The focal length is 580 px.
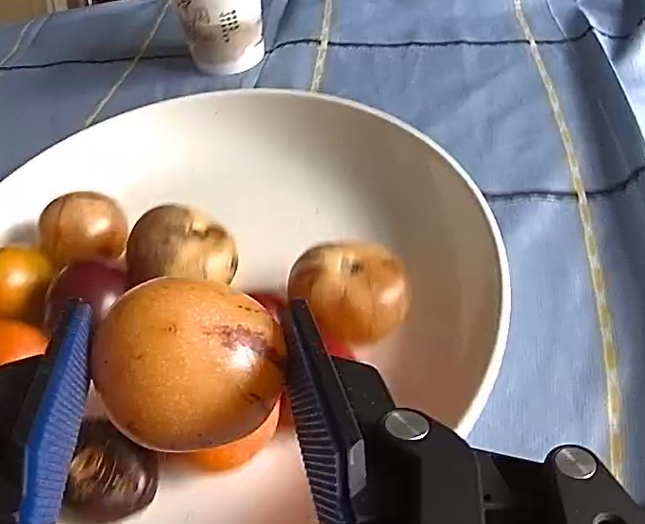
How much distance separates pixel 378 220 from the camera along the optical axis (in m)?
0.272

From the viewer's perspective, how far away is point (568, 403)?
0.210 m

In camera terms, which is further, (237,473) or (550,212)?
(550,212)

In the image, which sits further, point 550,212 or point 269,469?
point 550,212

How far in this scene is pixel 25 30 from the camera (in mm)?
497

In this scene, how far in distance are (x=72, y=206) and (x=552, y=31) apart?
36.1 cm

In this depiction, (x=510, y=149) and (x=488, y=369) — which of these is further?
(x=510, y=149)

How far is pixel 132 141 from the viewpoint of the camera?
302 millimetres

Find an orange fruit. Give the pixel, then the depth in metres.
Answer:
(191, 365), 0.104 metres

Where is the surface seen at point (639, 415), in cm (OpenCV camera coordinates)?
(12.6, 6.3, 19.8)

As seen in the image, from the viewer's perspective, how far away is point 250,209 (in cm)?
28.9

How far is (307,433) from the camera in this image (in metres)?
0.099

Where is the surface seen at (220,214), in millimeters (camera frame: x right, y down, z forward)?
(-51, -24, 288)

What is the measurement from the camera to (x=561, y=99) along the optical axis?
338 mm

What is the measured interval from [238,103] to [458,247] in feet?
0.485

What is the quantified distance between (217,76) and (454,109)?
0.173 metres

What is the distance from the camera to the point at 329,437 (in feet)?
0.284

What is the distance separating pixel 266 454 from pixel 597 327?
14.5 cm
